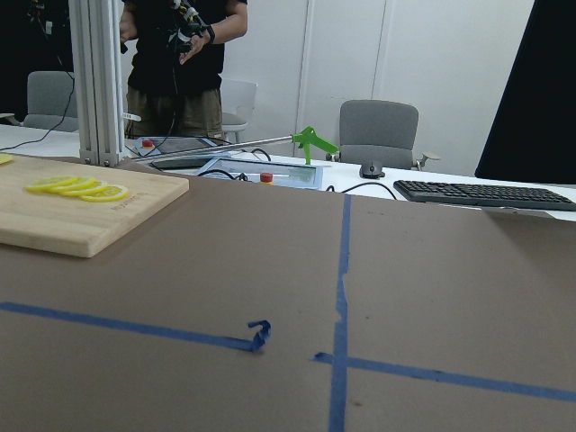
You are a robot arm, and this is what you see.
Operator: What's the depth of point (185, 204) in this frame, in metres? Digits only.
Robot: 0.555
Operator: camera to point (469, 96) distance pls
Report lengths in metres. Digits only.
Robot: 2.375
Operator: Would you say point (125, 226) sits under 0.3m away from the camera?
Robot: no
